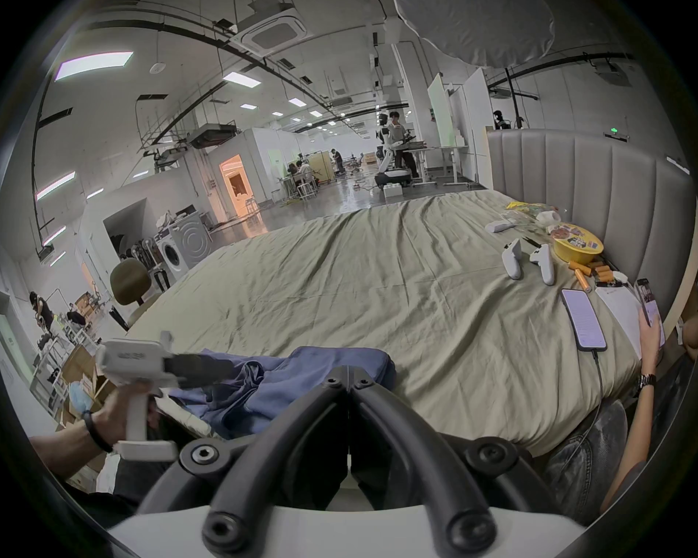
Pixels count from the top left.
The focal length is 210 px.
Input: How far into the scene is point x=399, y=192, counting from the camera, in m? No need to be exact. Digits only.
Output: 3.30
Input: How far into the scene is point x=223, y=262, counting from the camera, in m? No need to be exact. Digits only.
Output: 1.01
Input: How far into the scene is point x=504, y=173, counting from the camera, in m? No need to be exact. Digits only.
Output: 0.78
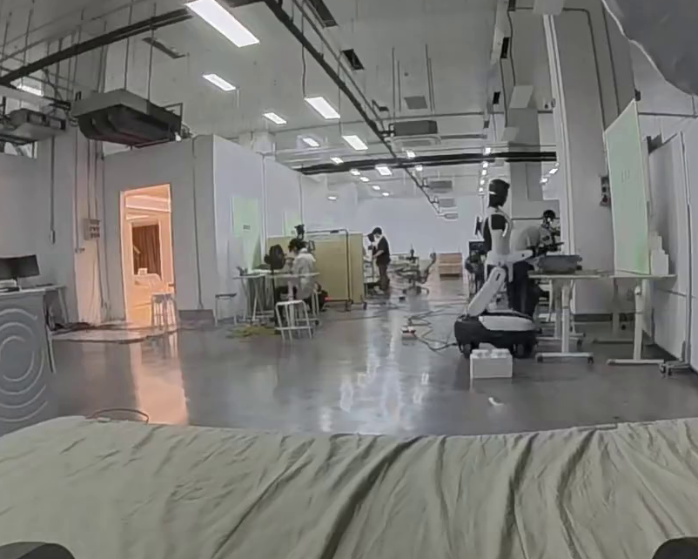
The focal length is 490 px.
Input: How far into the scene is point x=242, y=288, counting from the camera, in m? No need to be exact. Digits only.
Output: 7.57
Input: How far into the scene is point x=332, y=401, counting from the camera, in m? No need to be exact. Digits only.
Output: 3.30
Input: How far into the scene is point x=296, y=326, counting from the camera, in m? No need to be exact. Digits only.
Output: 6.16
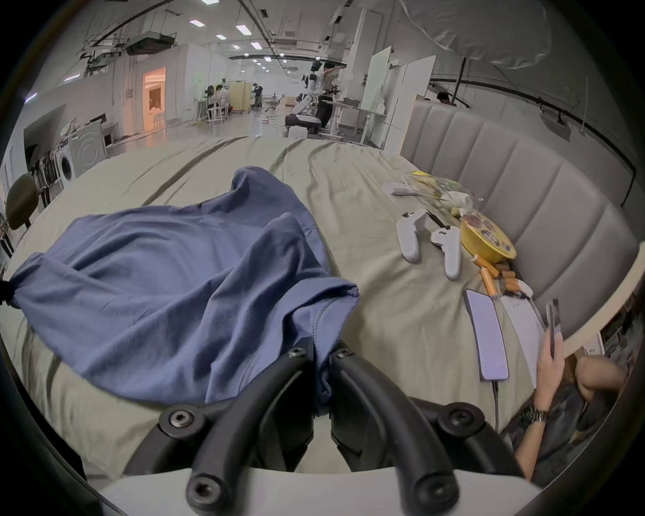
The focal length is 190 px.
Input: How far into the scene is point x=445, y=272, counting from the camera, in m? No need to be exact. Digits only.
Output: 0.30
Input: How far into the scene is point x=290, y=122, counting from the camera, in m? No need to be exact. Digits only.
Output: 3.09
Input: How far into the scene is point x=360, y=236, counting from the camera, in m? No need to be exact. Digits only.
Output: 0.33
